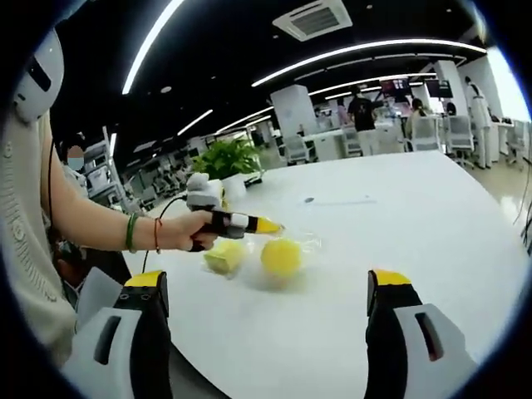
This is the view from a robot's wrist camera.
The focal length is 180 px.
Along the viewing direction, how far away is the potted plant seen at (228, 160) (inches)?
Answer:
32.7 inches
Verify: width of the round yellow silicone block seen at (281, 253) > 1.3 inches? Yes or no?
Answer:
Yes
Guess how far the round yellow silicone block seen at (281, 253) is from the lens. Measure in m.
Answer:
0.298 metres
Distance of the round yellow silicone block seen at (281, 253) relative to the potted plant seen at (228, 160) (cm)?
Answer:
63.9 centimetres
